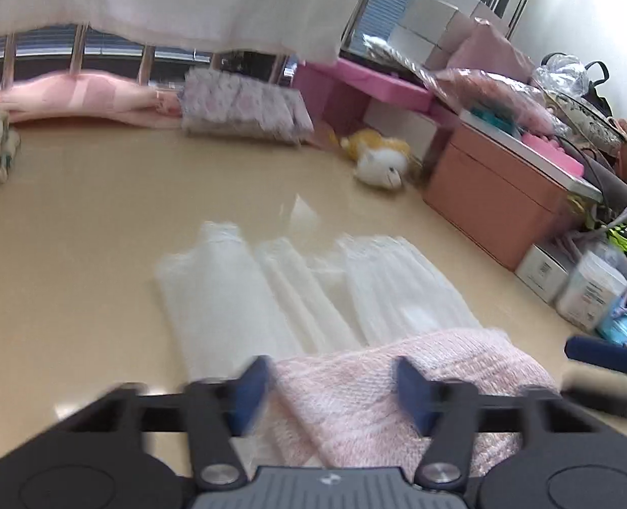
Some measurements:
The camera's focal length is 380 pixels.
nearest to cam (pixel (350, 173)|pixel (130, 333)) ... pixel (130, 333)
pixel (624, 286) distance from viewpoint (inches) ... 14
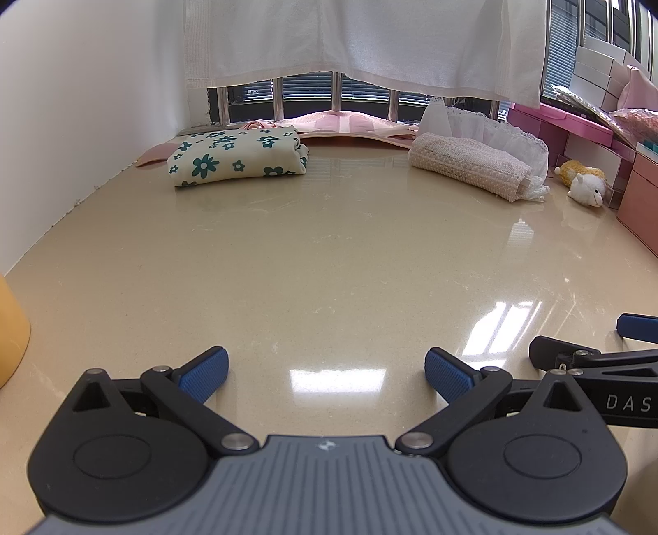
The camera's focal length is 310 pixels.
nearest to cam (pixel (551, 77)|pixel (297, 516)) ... pixel (297, 516)
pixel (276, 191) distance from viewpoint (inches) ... 13
